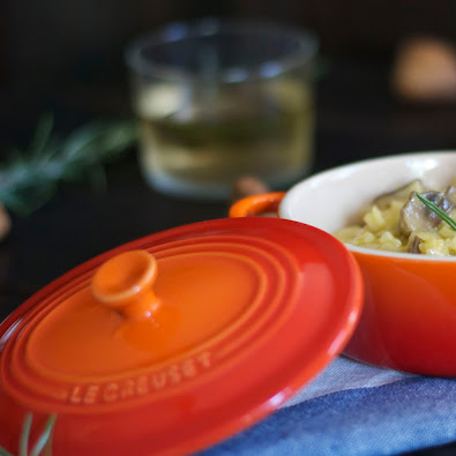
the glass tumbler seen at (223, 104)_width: 8.1 cm
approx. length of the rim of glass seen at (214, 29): 9.3 cm
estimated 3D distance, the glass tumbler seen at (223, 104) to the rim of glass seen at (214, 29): 9.1 cm
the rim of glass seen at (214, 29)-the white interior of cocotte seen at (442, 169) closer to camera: the white interior of cocotte
